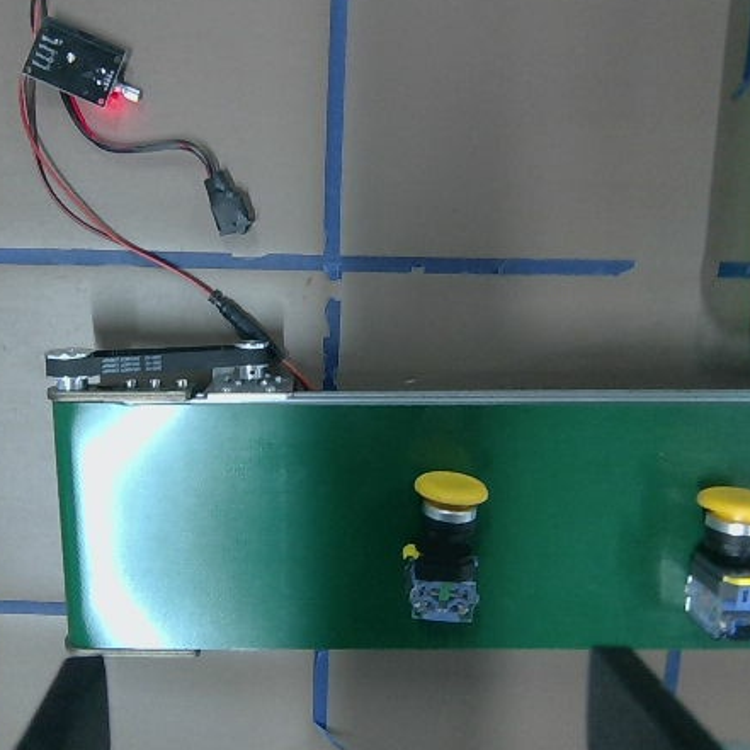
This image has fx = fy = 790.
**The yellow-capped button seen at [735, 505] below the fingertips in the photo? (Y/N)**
N.

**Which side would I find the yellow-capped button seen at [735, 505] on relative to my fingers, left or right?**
I'm going with right.

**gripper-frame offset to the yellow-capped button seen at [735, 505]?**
Move the gripper 22.9 centimeters right, 3.6 centimeters down and 26.0 centimeters forward.

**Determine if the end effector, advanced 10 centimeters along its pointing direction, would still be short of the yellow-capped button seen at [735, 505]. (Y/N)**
Y

